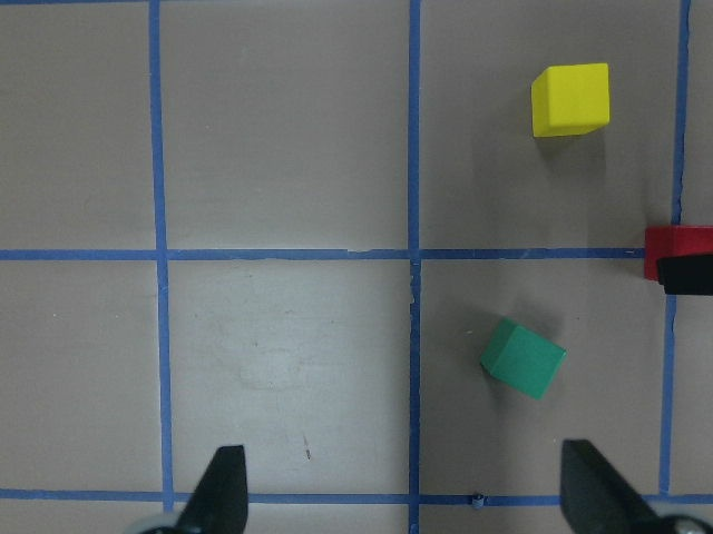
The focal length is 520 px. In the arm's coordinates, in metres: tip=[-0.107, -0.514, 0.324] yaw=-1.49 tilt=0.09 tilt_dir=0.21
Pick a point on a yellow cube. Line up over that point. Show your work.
Yellow cube: at (570, 94)
Where the gripper would land: (380, 321)
Offset right in the picture ≈ 0.159 m
Offset up in the picture ≈ 0.192 m
Picture right, in the arm's axes = (cos(yaw), sin(yaw)) = (cos(-1.49), sin(-1.49)) = (0.081, -0.997)
Picture up, in the arm's axes = (-sin(yaw), cos(yaw)) = (0.997, 0.081)
Move = offset right · picture right + offset up · picture up = 0.159 · (0.081, -0.997) + 0.192 · (0.997, 0.081) = (0.204, -0.143) m
Goal = tip + move = (-0.107, -0.514) + (0.204, -0.143) = (0.097, -0.657) m
Distance to move = √(0.204² + (-0.143)²) = 0.249 m
Already lined up (within 0.02 m)? 0.249 ≥ 0.02, so no
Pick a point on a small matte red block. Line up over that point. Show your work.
Small matte red block: at (666, 241)
Where the gripper would land: (380, 321)
Offset right in the picture ≈ 0.246 m
Offset up in the picture ≈ 0.069 m
Picture right, in the arm's axes = (cos(yaw), sin(yaw)) = (cos(-1.49), sin(-1.49)) = (0.081, -0.997)
Picture up, in the arm's axes = (-sin(yaw), cos(yaw)) = (0.997, 0.081)
Move = offset right · picture right + offset up · picture up = 0.246 · (0.081, -0.997) + 0.069 · (0.997, 0.081) = (0.089, -0.240) m
Goal = tip + move = (-0.107, -0.514) + (0.089, -0.240) = (-0.018, -0.754) m
Distance to move = √(0.089² + (-0.240)²) = 0.256 m
Already lined up (within 0.02 m)? 0.256 ≥ 0.02, so no
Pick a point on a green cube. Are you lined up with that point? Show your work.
Green cube: at (520, 358)
Where the gripper would land: (380, 321)
Offset right in the picture ≈ 0.117 m
Offset up in the picture ≈ -0.028 m
Picture right, in the arm's axes = (cos(yaw), sin(yaw)) = (cos(-1.49), sin(-1.49)) = (0.081, -0.997)
Picture up, in the arm's axes = (-sin(yaw), cos(yaw)) = (0.997, 0.081)
Move = offset right · picture right + offset up · picture up = 0.117 · (0.081, -0.997) + (-0.028) · (0.997, 0.081) = (-0.018, -0.119) m
Goal = tip + move = (-0.107, -0.514) + (-0.018, -0.119) = (-0.125, -0.633) m
Distance to move = √((-0.018)² + (-0.119)²) = 0.120 m
Lined up (within 0.02 m)? 0.120 ≥ 0.02, so no
